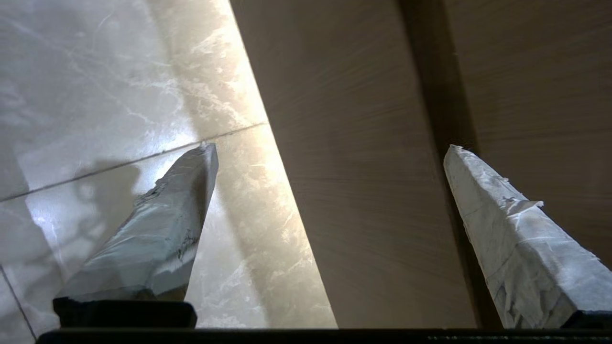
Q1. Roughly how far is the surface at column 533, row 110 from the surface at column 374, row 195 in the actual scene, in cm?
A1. Around 14.3 cm.

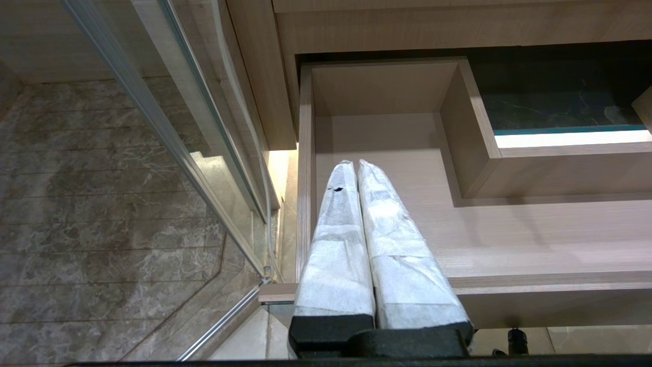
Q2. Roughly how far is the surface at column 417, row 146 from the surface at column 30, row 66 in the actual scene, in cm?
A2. Around 124.2 cm.

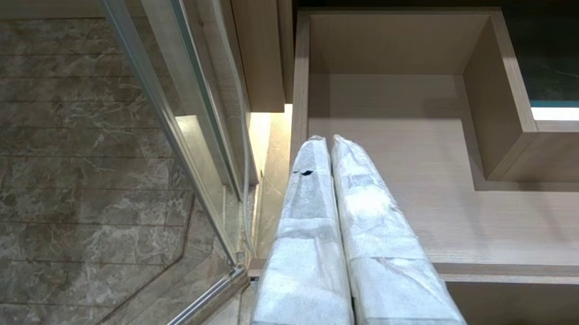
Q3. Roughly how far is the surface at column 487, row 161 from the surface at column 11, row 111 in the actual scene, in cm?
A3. Around 102.0 cm.

